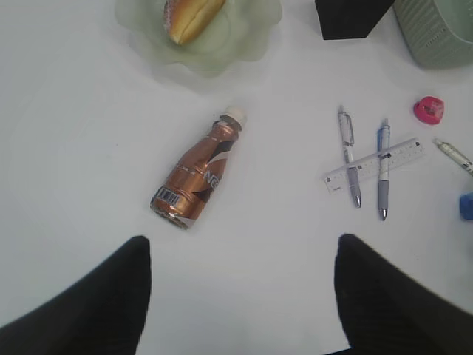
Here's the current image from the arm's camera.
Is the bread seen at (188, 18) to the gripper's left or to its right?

left

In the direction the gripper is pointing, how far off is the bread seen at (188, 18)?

about 41.0 centimeters

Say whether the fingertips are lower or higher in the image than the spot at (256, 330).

higher

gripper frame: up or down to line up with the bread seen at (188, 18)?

up

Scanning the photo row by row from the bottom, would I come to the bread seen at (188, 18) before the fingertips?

no

